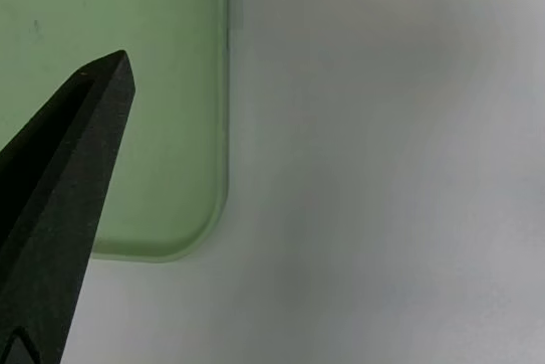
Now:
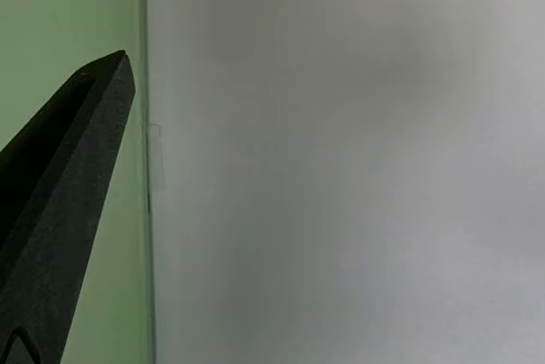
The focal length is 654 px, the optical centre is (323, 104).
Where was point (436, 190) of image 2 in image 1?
[512, 33]
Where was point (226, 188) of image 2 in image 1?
[302, 28]
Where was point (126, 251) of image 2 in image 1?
[203, 86]
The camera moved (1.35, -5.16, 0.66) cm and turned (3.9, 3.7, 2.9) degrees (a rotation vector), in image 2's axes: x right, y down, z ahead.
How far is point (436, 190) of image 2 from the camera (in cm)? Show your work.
Same point in image 1: (512, 33)
Lens distortion: small
With the camera's turn undone = (512, 33) rotated by (-3.9, -3.7, -2.9) degrees = (464, 70)
Shift in y = 70 − 190 = -120 px
Pixels from centre = 70 − 104 = -34 px
Depth = (focal length × move down − pixels from centre × move ahead) ÷ shift = (654 × (-5.16) − (-34) × 0.66) ÷ (-120) = (-3374.64 − (-22.44)) ÷ (-120) = -3352.2 ÷ (-120) = 27.9 cm
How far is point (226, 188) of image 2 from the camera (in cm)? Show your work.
Same point in image 1: (302, 28)
Lens distortion: small
With the camera's turn undone = (302, 28) rotated by (-3.9, -3.7, -2.9) degrees = (257, 75)
Shift in y = 75 − 188 = -113 px
Pixels from centre = 75 − 104 = -29 px
Depth = (focal length × move down − pixels from centre × move ahead) ÷ shift = (654 × (-5.16) − (-29) × 0.66) ÷ (-113) = (-3374.64 − (-19.14)) ÷ (-113) = -3355.5 ÷ (-113) = 29.7 cm
